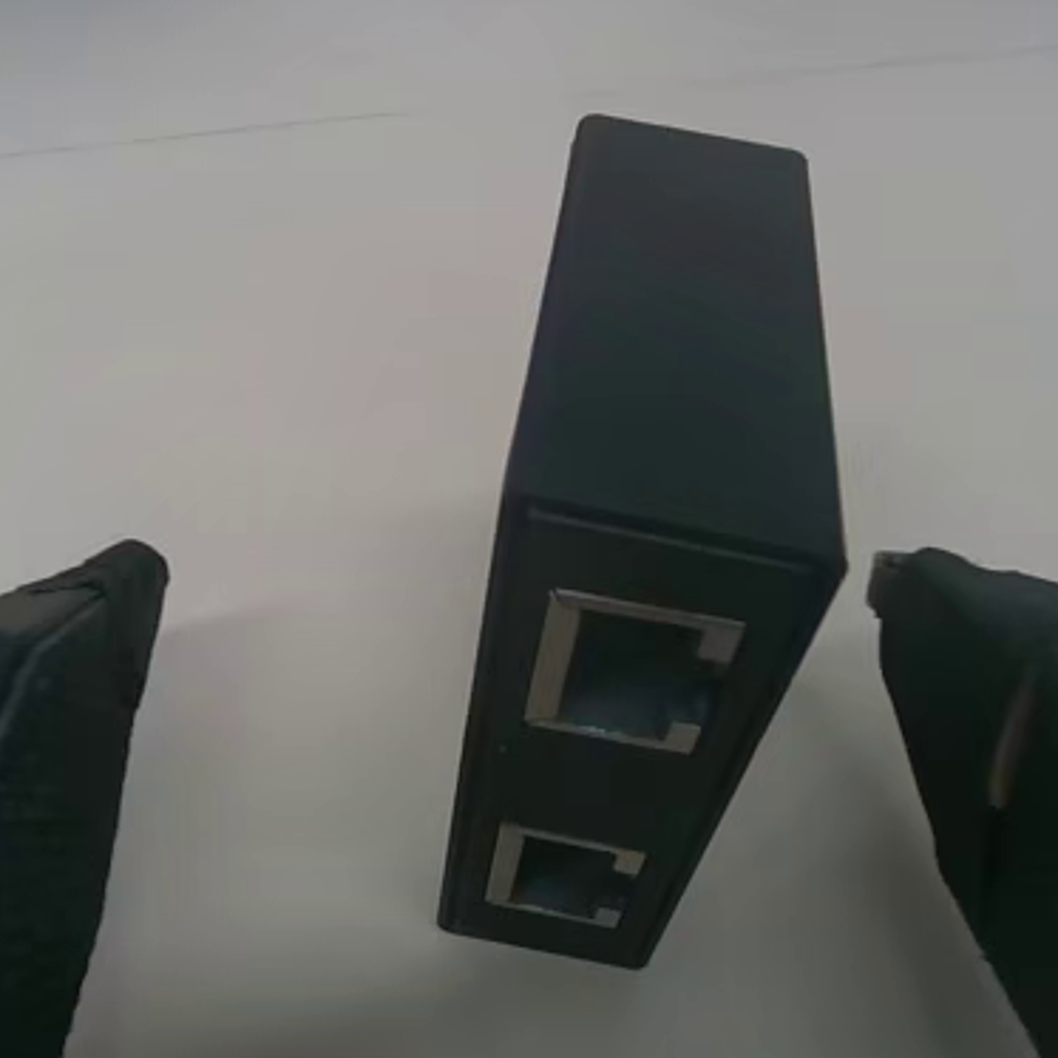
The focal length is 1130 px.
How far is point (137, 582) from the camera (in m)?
0.098
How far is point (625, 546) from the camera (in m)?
0.075
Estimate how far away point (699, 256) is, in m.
0.087
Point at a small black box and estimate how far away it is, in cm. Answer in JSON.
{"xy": [653, 574], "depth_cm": 7.5}
